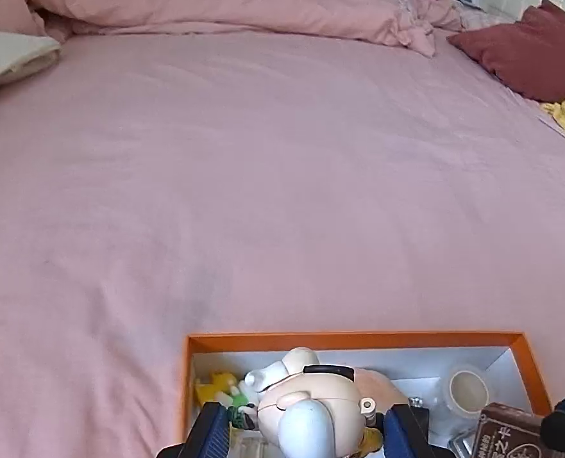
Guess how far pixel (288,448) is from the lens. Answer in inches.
3.9in.
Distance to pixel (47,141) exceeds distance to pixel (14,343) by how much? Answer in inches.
7.7in.
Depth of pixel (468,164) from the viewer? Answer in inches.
20.1in.
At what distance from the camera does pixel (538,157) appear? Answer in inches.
22.9in.
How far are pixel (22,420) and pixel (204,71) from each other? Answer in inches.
22.2in.
